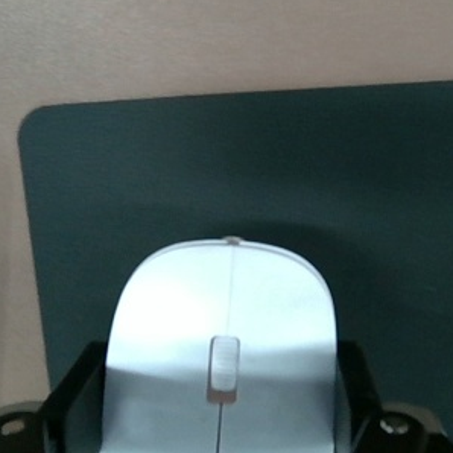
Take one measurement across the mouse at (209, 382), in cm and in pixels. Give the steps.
True span ≈ 5.5 cm
Edges: (105, 382), (335, 382)
Span in the image = 335 − 105 = 230 px
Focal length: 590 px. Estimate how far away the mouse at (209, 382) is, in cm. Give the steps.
Depth = focal length × true span / span in the image = 590 × 5.5 / 230 = 14.1 cm
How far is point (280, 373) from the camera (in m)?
0.140
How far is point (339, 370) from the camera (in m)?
0.145
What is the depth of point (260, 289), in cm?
14.2
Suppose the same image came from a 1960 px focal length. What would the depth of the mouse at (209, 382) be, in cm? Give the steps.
Depth = focal length × true span / span in the image = 1960 × 5.5 / 230 = 46.9 cm
